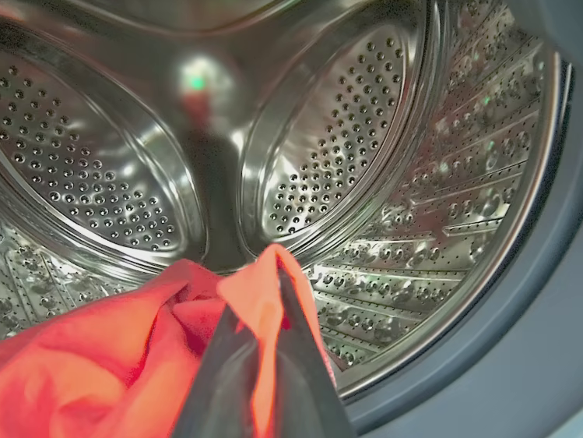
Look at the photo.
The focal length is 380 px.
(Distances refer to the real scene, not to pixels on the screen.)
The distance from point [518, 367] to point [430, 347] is 2.0 inches.
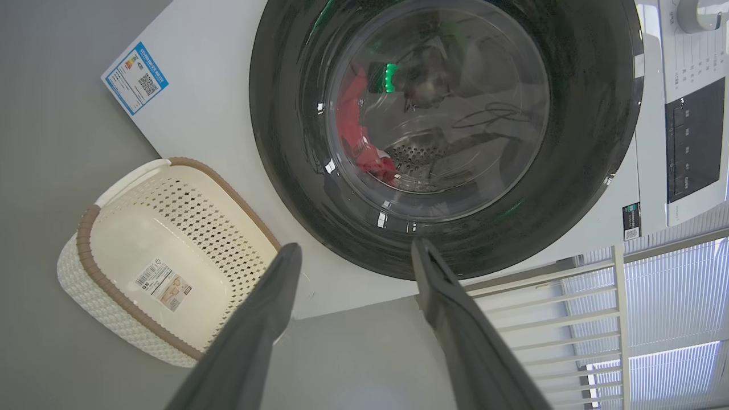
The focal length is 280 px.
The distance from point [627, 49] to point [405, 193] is 12.3 inches.
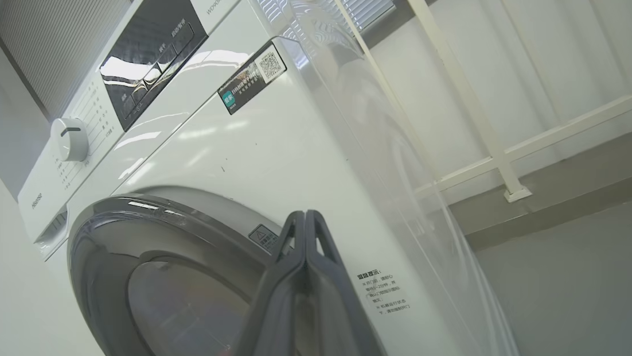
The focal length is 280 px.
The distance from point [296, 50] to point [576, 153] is 40.2 inches.
